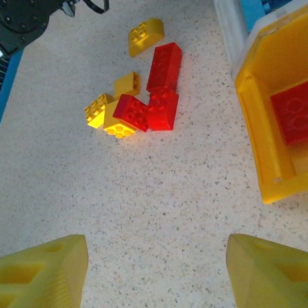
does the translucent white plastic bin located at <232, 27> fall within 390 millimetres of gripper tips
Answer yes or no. yes
